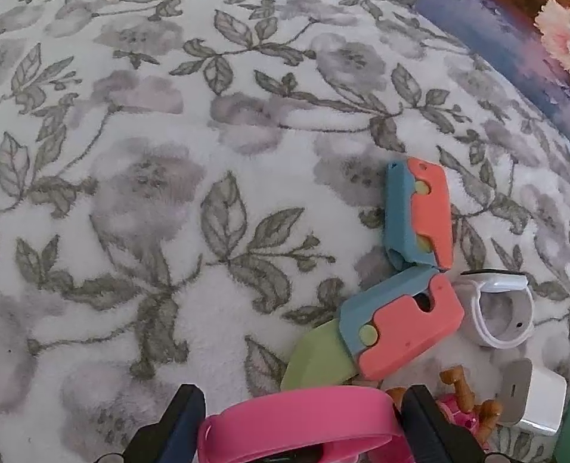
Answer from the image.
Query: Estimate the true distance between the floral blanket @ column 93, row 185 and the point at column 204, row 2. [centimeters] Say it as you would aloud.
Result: twenty centimetres
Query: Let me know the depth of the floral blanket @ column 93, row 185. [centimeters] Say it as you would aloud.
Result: nineteen centimetres
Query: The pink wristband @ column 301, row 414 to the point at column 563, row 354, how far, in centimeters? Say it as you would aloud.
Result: twenty-four centimetres
